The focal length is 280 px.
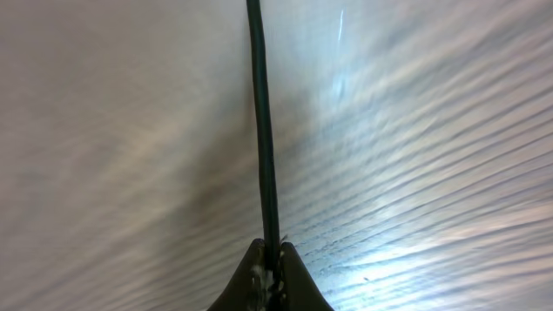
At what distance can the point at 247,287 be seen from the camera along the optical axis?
6.3 centimetres

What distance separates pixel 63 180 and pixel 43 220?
0.031 m

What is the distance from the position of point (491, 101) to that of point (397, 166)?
0.062 m

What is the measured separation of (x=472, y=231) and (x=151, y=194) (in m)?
0.193

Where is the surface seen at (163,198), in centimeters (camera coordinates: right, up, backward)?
(-6.9, -2.6, -17.1)

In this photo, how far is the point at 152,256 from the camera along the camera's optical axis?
0.583 ft

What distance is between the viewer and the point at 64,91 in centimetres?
16.4

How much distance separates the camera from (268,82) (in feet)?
0.517

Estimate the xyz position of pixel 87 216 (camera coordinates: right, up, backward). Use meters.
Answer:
(-0.118, -0.038, -0.175)

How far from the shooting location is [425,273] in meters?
0.172

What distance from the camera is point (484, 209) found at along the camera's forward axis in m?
0.164

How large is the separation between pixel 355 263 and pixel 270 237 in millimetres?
56

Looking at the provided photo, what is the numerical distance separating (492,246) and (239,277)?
6.79 inches

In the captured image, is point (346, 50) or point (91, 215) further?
point (91, 215)

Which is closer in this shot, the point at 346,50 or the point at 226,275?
the point at 346,50

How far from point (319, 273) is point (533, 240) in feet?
0.421

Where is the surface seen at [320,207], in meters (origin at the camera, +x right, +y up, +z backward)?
(0.026, -0.031, -0.168)

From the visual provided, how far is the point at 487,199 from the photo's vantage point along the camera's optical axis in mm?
163

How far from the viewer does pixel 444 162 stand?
16.1 cm

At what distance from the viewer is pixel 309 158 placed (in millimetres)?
164
